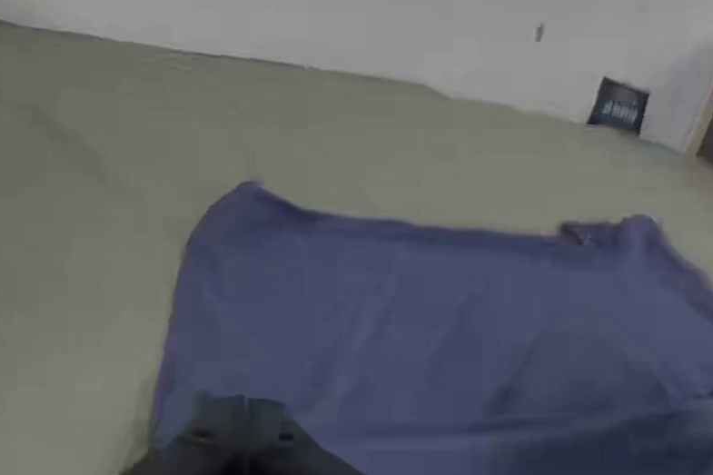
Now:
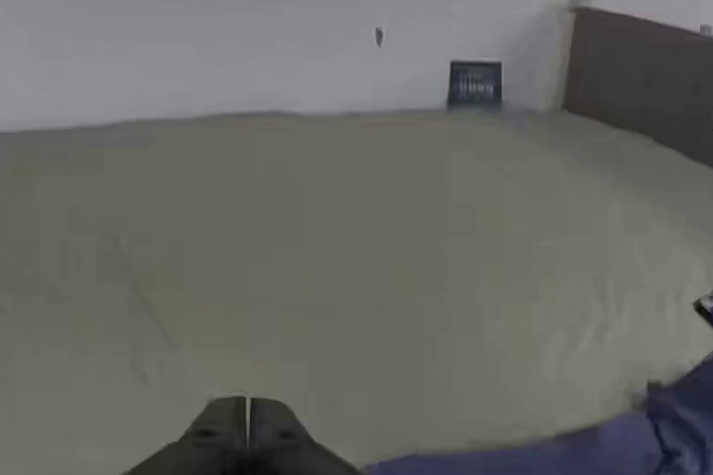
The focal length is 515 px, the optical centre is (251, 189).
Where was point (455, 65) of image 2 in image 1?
[606, 83]
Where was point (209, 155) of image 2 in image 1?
[352, 113]
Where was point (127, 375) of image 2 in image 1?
[264, 342]
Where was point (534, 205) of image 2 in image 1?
[676, 250]
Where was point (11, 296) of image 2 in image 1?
[130, 218]
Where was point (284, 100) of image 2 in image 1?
[427, 76]
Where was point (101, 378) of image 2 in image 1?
[232, 339]
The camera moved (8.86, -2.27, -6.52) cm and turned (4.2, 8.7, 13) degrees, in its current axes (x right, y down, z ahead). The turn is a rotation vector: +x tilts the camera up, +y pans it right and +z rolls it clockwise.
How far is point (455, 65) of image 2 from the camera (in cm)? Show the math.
Match in image 1: (606, 83)
Lens distortion: too large to triangulate
Depth ≈ 130.2 cm
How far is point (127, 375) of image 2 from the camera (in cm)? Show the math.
Match in image 1: (264, 342)
Lens distortion: too large to triangulate
Depth ≈ 41.1 cm
